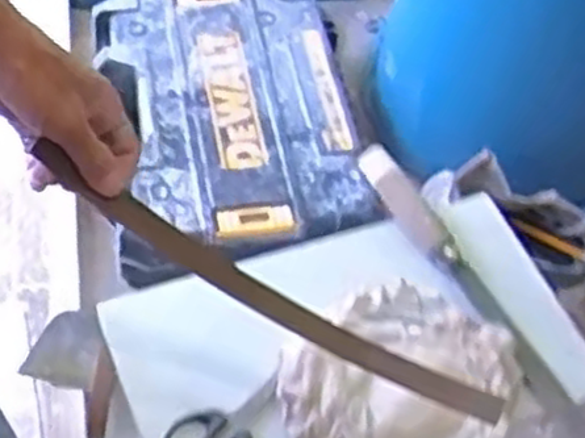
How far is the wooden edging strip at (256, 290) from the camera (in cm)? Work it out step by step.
Opposite edges: (35, 158), (497, 422)
Actual size ≈ 34.2 cm
Apparent size = √((497 − 35)² + (422 − 158)²) = 532 px
Focal length ≈ 900 px
Distance from the camera = focal length × actual size ÷ apparent size = 900 × 34.2 ÷ 532 = 57.9 cm
